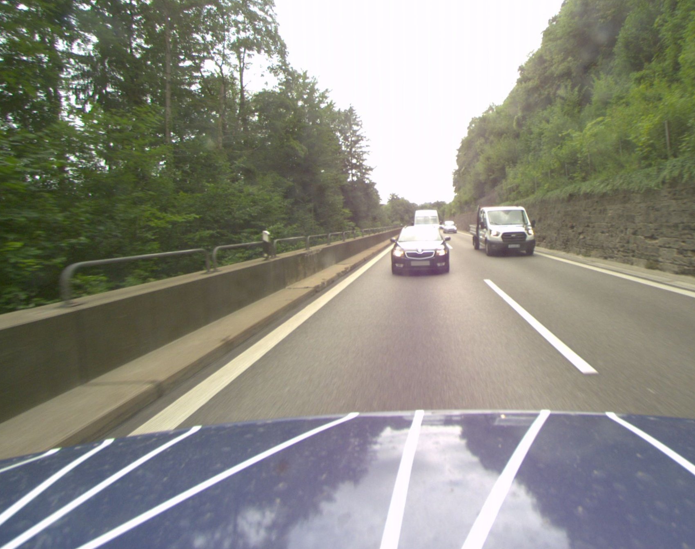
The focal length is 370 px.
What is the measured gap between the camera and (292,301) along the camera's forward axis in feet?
26.9

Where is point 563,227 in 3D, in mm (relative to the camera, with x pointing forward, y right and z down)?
(15209, 9802, -2039)

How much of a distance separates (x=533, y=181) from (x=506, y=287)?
18826 mm

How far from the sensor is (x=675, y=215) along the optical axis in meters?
7.96

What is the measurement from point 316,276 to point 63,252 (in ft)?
18.2

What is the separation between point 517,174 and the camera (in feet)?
94.0

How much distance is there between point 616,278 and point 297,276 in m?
8.27

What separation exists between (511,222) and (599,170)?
5608 mm

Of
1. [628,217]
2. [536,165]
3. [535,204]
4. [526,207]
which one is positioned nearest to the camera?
[628,217]

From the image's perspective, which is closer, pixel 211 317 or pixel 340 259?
pixel 211 317

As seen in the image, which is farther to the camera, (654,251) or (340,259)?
(340,259)

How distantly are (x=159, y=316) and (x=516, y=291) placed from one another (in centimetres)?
674

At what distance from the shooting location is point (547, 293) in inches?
302

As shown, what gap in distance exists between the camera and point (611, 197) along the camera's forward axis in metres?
11.3

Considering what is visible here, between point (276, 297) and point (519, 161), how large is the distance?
112 feet

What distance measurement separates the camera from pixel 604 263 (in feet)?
36.6

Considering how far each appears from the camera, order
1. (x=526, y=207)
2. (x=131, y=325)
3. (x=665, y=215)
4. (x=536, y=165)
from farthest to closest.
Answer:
(x=536, y=165) > (x=526, y=207) > (x=665, y=215) > (x=131, y=325)

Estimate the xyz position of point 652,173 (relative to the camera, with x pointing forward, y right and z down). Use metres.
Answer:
(9.14, 8.93, -2.88)

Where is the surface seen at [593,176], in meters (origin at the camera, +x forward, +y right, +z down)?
(13.42, 10.20, -3.99)

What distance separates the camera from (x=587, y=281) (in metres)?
8.50

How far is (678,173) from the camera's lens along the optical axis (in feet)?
25.9

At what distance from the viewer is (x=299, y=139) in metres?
31.6

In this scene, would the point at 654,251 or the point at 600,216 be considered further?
the point at 600,216
